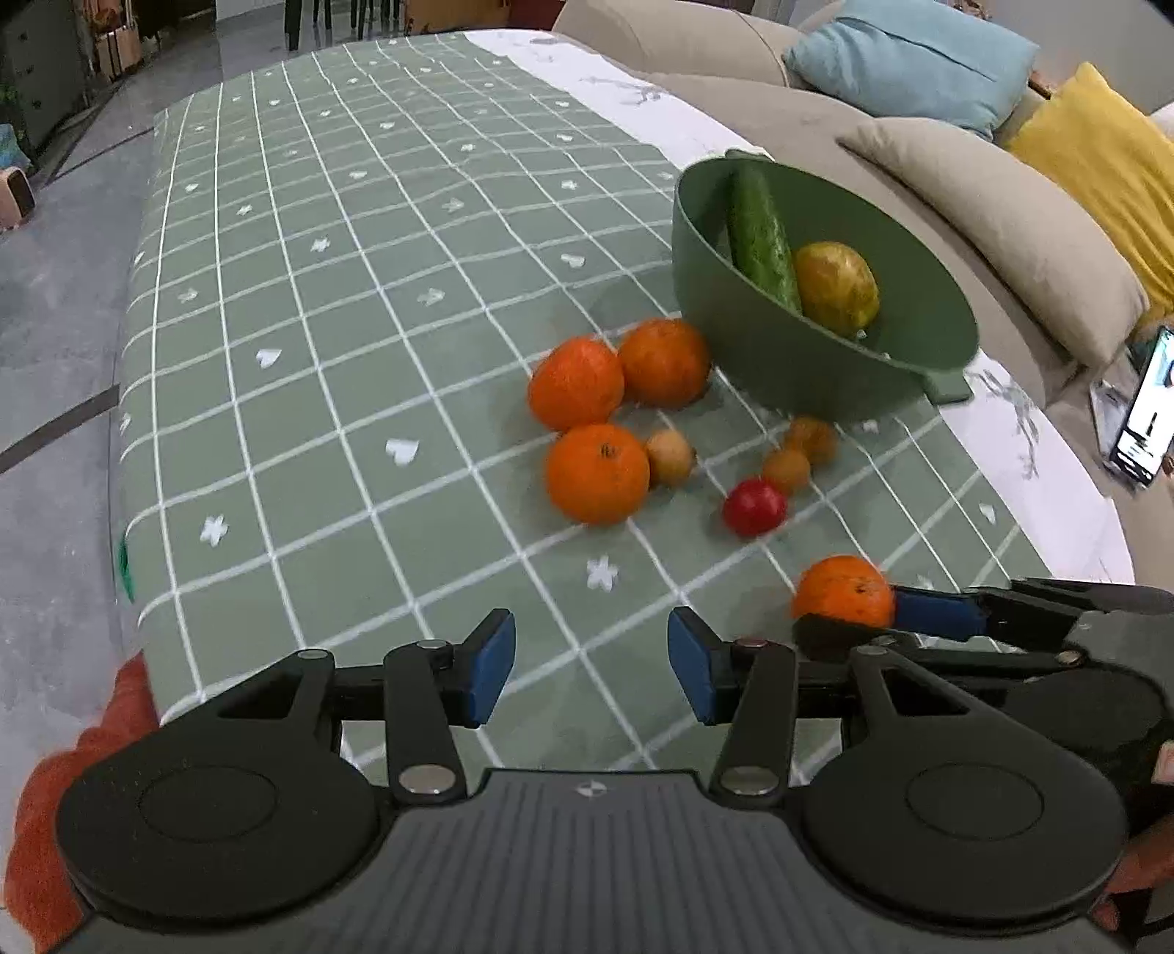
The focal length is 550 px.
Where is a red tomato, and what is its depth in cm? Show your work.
Location: (756, 508)
Edges: (733, 530), (774, 488)
Span in the image = √((774 - 733)² + (530 - 488)²) = 59 px
True span ≈ 2.7 cm
Depth = focal length · true span / span in the image = 550 · 2.7 / 59 = 25.2 cm
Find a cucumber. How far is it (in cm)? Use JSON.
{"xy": [760, 249], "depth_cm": 28.0}
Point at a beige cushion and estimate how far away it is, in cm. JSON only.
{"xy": [642, 34], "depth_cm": 66.6}
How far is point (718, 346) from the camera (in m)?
0.267
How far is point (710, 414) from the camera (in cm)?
28.2
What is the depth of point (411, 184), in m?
0.360
